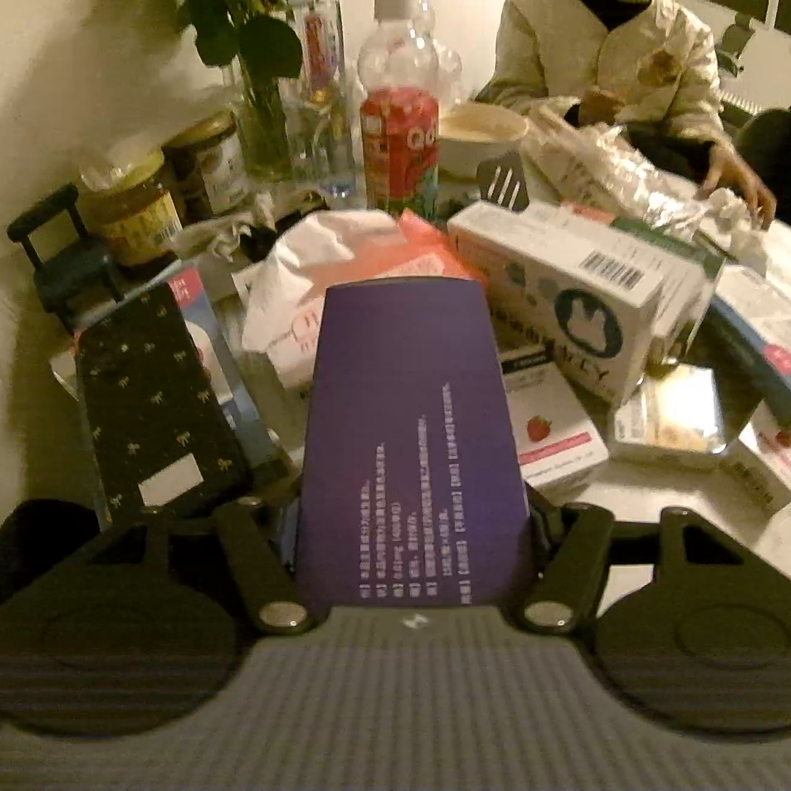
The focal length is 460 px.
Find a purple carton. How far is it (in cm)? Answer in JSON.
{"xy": [414, 504], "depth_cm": 10.8}
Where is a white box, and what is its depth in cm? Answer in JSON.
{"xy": [769, 457], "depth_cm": 20.5}
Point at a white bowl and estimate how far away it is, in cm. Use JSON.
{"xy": [465, 146], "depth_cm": 37.7}
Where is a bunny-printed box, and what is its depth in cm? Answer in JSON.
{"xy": [566, 292], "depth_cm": 21.5}
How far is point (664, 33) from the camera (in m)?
0.520
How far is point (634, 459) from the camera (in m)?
0.238
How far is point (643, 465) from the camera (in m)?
0.240
